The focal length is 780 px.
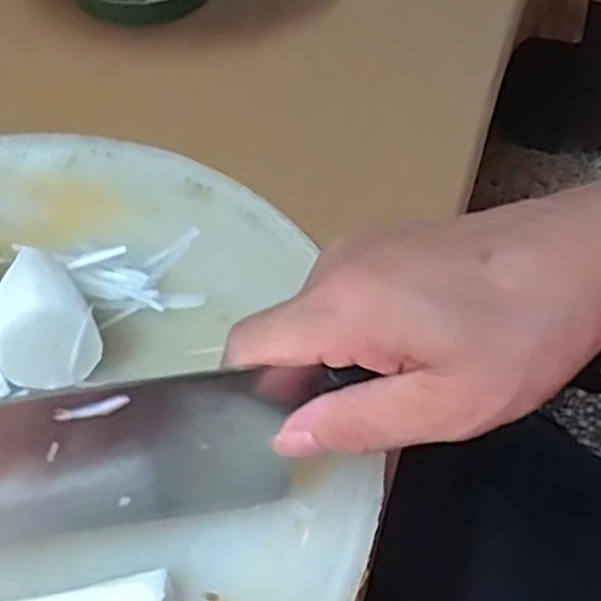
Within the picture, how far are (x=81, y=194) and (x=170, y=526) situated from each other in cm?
19.8

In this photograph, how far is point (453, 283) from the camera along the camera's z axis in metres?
0.208

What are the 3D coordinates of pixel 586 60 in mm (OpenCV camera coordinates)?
(470, -396, 1276)

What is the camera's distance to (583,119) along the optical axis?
55.42 inches

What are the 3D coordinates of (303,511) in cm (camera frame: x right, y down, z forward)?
(0.1, 7.9, 29.6)

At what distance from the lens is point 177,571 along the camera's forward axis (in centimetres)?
28.6

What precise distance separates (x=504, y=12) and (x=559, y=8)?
55.4cm

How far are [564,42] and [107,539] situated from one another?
1.191 m

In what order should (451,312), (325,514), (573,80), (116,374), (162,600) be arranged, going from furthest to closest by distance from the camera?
(573,80), (116,374), (325,514), (162,600), (451,312)

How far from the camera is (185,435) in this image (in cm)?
29.6

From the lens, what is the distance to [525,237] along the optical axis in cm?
21.7

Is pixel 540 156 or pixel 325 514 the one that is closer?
pixel 325 514

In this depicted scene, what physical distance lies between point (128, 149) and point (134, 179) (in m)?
0.020

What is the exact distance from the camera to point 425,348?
0.683ft

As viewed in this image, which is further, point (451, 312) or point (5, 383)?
point (5, 383)

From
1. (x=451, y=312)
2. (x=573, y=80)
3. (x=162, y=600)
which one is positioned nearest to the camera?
(x=451, y=312)

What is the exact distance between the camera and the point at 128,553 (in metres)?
0.289

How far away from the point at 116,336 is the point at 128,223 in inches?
3.06

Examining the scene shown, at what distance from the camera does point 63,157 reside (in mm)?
424

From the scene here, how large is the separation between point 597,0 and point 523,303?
1.172m

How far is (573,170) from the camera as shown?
153.3 centimetres

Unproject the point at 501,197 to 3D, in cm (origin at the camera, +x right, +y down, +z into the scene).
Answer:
(38.7, -19.9, 150.3)

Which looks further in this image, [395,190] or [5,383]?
[395,190]
